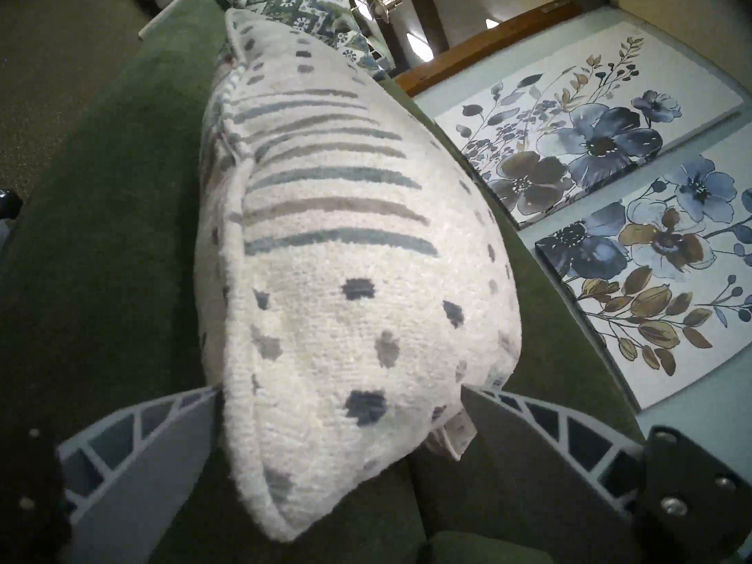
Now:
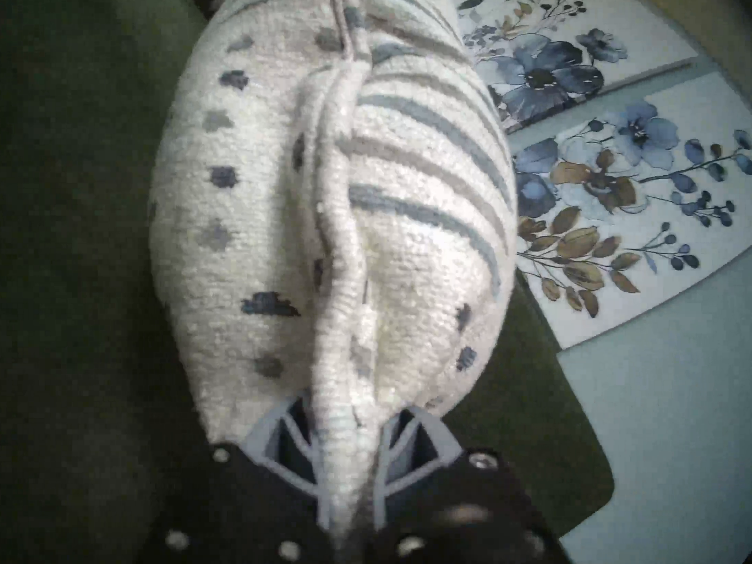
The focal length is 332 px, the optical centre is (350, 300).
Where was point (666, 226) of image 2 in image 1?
[732, 278]
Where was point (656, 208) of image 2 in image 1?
[722, 262]
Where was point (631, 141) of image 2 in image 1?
[693, 198]
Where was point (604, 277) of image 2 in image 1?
[678, 334]
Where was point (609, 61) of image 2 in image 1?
[665, 121]
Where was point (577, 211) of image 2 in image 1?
[648, 270]
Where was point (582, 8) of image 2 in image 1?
[635, 71]
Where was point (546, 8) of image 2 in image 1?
[601, 76]
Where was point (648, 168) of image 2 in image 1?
[711, 223]
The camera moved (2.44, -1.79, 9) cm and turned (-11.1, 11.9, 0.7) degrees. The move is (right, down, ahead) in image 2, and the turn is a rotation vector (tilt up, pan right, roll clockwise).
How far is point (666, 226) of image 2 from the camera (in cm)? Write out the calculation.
Same point in image 1: (732, 278)
Lens distortion: too large to triangulate
Depth by eye: about 81.2 cm
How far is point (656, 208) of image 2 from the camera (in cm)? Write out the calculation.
Same point in image 1: (722, 262)
Lens distortion: too large to triangulate
Depth by eye: about 83.1 cm
